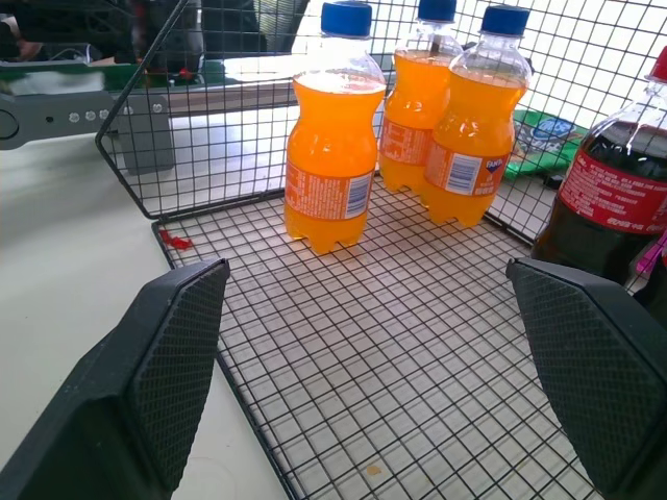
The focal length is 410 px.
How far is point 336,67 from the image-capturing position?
246 millimetres

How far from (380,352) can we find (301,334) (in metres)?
0.05

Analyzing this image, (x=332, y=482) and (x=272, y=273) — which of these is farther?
(x=272, y=273)

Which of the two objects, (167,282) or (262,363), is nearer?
(167,282)

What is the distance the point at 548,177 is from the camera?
44.5cm

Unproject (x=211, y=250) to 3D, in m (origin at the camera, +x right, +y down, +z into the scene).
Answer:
(-0.086, 0.002, 0.303)

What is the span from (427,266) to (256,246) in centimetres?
12.8

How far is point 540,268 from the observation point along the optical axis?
89 millimetres

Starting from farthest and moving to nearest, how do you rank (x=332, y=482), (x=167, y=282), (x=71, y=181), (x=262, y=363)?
(x=71, y=181) → (x=262, y=363) → (x=332, y=482) → (x=167, y=282)

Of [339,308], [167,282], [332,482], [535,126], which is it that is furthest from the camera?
[535,126]

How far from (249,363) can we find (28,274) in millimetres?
167

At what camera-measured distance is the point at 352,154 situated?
0.27 m

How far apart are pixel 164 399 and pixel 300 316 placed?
19.4cm

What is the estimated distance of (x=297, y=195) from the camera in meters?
0.28

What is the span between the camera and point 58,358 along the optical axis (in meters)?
0.22

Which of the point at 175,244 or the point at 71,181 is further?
the point at 71,181

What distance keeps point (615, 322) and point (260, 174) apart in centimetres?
35.5

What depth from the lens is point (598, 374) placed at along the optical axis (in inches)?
2.68

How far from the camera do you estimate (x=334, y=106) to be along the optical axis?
0.818 ft

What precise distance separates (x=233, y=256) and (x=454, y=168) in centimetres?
18.1

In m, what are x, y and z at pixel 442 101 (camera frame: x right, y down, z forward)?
(0.093, -0.119, 0.337)

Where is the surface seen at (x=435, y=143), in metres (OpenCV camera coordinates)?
(0.084, -0.083, 0.326)

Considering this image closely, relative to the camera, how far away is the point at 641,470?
6.1cm
